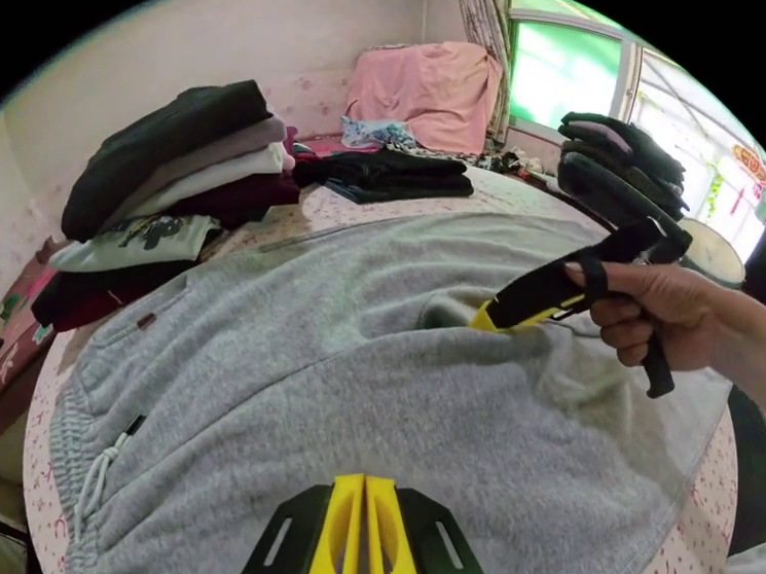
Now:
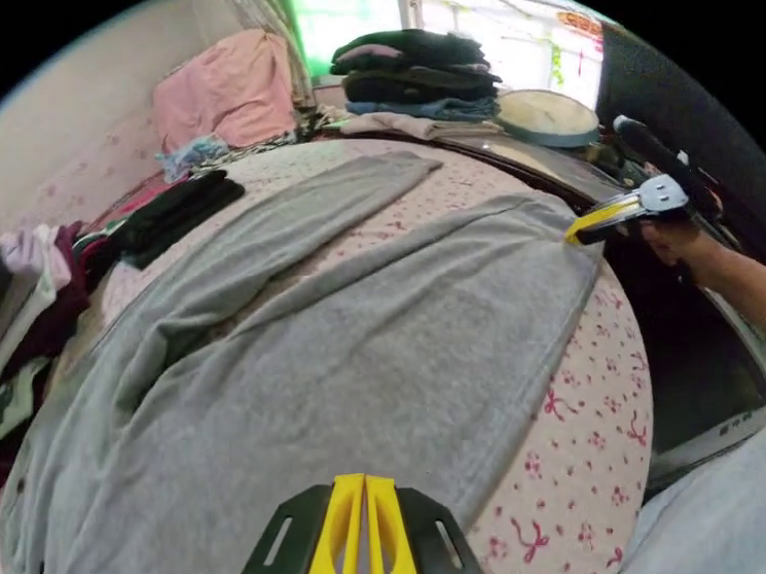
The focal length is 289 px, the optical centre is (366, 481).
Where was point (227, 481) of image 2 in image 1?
[503, 438]
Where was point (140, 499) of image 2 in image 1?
[389, 406]
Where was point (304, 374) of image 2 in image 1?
[568, 386]
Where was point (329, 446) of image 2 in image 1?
[586, 453]
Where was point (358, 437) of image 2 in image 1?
[604, 456]
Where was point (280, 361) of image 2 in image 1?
[548, 363]
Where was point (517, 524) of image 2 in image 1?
[669, 564]
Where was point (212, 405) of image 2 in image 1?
[486, 363]
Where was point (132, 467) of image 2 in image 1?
[384, 369]
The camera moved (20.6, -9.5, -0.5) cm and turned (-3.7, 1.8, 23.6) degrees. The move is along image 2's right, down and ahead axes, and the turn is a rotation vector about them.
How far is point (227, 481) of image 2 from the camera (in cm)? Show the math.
In image 1: (503, 438)
Lens distortion: too large to triangulate
Estimated depth ≈ 23.7 cm
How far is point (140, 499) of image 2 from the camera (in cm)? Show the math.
In image 1: (389, 406)
Lens distortion: too large to triangulate
Estimated depth ≈ 23.4 cm
